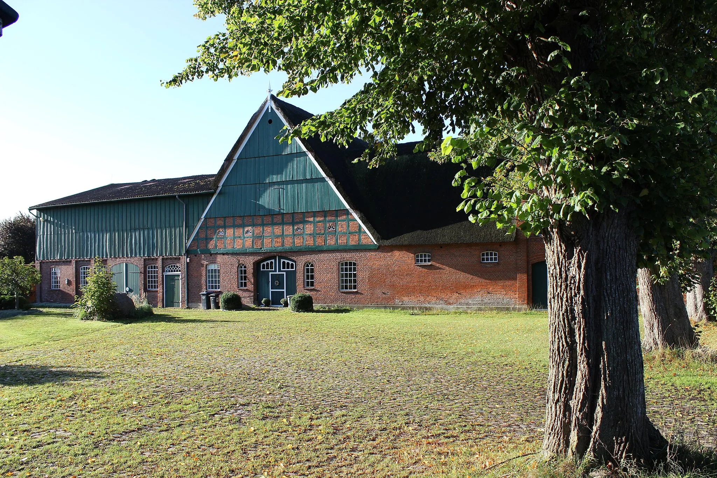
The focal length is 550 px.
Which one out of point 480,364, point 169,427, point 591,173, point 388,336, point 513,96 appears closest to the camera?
point 591,173

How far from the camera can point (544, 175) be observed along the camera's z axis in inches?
183

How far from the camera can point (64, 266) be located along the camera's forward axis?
33.7 m

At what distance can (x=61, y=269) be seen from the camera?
1332 inches

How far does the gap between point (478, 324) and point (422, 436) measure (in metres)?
13.2

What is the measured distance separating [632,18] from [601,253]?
89.9 inches

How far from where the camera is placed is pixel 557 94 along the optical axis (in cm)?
451

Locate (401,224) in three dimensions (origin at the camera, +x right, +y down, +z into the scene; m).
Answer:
(2.01, -0.66, 25.62)

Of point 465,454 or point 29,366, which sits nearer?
point 465,454

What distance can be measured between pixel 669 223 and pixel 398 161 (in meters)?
23.6

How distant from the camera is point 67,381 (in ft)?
30.5

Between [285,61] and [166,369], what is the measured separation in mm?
6659

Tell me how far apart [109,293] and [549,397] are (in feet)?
62.8

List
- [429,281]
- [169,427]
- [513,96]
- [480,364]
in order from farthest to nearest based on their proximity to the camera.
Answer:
[429,281]
[480,364]
[169,427]
[513,96]

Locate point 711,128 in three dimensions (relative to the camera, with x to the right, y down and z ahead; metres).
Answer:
(2.71, -0.85, 4.18)

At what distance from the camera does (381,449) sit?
581 centimetres

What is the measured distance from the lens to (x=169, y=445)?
233 inches

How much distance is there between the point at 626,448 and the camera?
485 centimetres

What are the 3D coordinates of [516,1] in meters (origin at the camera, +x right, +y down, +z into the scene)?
(1.47, -2.20, 5.05)

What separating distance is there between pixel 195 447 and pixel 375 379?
4.06 metres

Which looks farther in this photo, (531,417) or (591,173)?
(531,417)

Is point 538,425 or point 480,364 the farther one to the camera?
point 480,364

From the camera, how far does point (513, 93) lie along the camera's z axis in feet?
18.2
